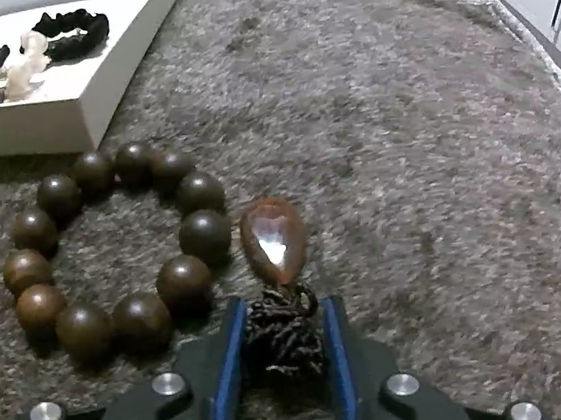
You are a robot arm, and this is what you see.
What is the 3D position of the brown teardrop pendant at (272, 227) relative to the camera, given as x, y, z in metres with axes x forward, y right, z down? 0.143, -0.003, 0.009
